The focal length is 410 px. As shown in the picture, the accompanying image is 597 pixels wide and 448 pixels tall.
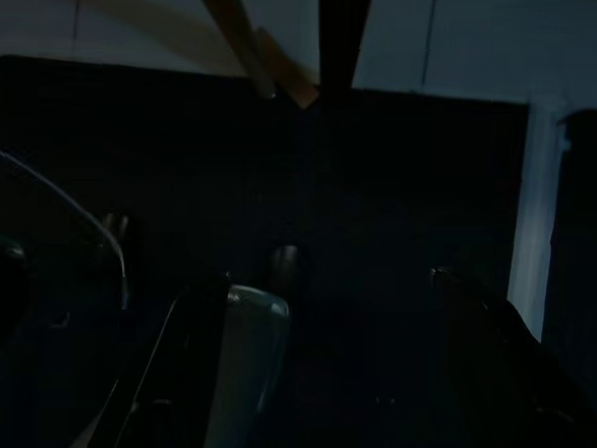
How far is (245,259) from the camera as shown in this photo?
2.173 feet

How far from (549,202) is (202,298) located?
2.270 ft

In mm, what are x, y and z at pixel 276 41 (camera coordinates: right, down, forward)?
(-36, -292, 647)

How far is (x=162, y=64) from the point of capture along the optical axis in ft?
2.166

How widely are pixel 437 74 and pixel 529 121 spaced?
6.40 inches

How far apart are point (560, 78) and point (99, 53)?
74.5 cm

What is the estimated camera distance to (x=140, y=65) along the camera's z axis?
26.10 inches

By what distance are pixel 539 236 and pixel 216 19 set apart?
564 mm

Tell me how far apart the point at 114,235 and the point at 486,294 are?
66.5cm

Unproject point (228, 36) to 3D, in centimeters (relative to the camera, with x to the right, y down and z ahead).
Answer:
(-8.2, -21.9, 47.2)

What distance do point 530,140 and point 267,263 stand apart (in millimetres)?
462

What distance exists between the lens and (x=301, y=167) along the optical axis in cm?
65.4

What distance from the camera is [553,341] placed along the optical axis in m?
0.642

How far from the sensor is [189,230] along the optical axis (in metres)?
0.663

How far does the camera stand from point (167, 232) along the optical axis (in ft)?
2.177

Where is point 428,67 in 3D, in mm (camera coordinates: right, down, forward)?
(208, -249, 646)

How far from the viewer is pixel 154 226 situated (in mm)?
664

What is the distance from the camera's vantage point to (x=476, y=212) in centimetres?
64.8
